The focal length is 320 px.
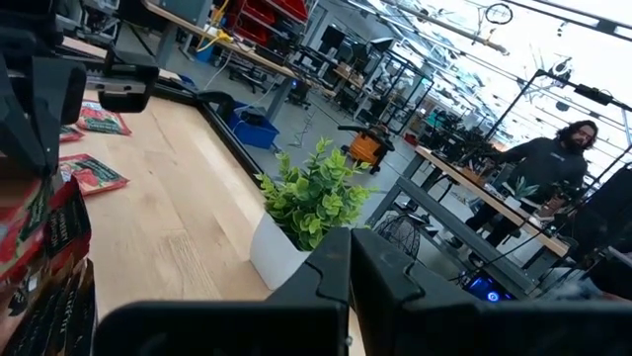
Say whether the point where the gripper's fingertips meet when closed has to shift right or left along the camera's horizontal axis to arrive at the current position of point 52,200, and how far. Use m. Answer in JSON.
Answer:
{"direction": "left", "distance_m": 0.181}

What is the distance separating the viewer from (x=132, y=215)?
0.33 meters

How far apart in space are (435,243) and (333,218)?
2.38m

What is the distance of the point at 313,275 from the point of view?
0.07 meters

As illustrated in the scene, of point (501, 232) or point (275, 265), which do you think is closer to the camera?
point (275, 265)

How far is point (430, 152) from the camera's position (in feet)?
7.94

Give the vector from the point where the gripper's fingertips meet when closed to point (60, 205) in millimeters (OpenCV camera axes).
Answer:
(-179, -2, 95)

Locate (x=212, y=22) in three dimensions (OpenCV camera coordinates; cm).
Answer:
(-71.0, -105.7, 211.5)

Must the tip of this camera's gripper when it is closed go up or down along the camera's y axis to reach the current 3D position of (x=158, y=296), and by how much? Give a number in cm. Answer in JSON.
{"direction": "down", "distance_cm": 8.3}

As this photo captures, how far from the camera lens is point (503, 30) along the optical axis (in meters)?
3.83

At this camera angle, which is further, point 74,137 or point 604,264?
point 604,264

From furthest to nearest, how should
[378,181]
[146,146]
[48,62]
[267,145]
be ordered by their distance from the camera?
[378,181]
[267,145]
[146,146]
[48,62]

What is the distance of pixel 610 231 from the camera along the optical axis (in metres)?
2.07

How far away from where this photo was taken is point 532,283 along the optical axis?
1982 mm

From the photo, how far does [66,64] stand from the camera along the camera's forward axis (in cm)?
22.2

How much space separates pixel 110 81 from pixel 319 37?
4.86 meters

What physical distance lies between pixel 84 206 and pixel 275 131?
2.71m

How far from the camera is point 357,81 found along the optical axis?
4.70m

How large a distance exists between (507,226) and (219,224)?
2.38 m

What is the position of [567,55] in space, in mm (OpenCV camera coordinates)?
(2585, -1277, 3231)

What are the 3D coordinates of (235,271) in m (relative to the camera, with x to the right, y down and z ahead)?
(-0.090, 0.100, 0.343)

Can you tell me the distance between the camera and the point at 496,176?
2455 millimetres

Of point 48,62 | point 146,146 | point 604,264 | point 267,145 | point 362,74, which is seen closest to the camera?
point 48,62

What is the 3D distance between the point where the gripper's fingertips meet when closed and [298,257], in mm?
221

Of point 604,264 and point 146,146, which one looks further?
point 604,264

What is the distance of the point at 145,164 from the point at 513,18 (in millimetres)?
4597

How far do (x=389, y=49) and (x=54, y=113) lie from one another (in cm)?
490.8
